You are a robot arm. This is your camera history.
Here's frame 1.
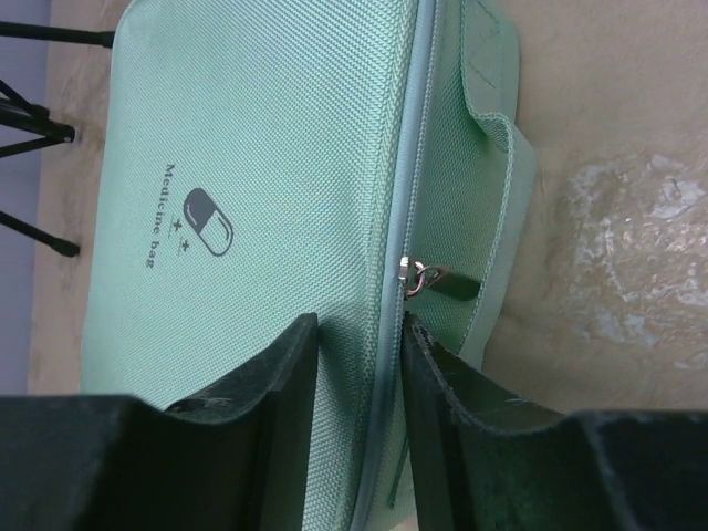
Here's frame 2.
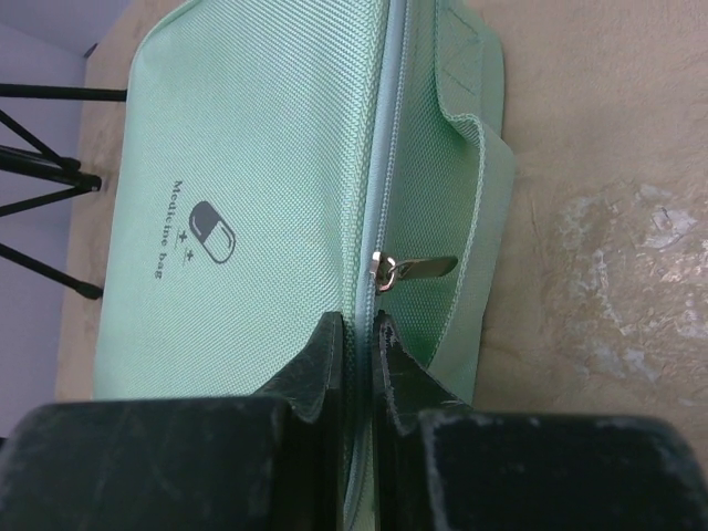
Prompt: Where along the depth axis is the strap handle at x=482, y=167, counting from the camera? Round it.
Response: 15 cm.

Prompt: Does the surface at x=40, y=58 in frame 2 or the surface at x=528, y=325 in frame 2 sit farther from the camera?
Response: The surface at x=40, y=58 in frame 2.

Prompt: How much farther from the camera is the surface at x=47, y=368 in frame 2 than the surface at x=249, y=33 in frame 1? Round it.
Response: 49 cm.

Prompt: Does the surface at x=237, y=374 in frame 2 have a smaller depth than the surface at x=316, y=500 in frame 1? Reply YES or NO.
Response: NO.

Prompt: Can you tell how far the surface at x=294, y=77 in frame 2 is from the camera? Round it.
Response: 16 cm.

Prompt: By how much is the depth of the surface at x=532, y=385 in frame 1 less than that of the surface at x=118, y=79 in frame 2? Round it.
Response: 41 cm.

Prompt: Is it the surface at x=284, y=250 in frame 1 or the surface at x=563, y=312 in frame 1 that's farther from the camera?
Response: The surface at x=563, y=312 in frame 1.

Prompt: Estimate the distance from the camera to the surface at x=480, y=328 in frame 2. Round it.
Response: 18 cm.

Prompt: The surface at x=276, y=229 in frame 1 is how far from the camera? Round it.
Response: 16 cm.

